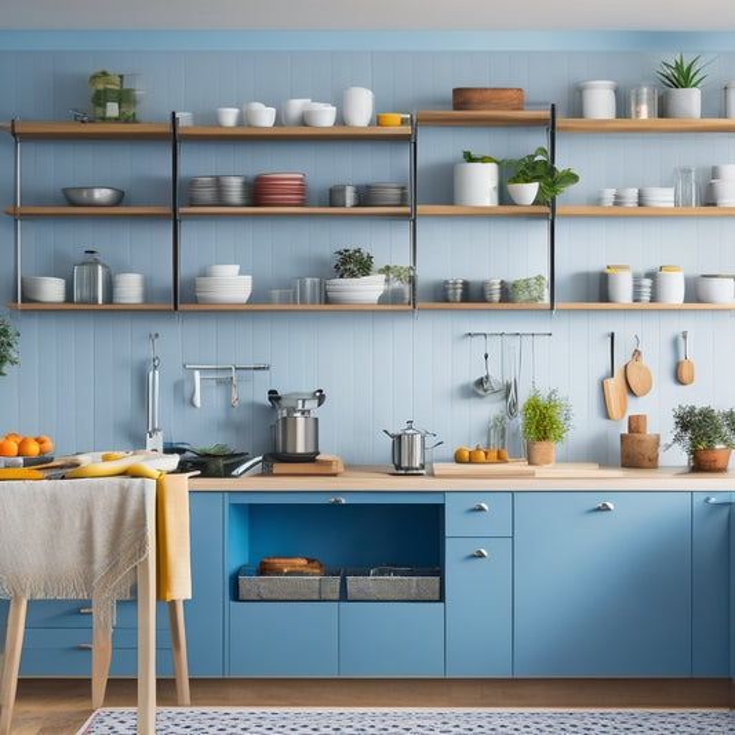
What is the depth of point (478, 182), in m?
4.301
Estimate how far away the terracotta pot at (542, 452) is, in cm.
428.1
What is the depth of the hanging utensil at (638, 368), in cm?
446.1
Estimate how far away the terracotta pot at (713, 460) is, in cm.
409.0
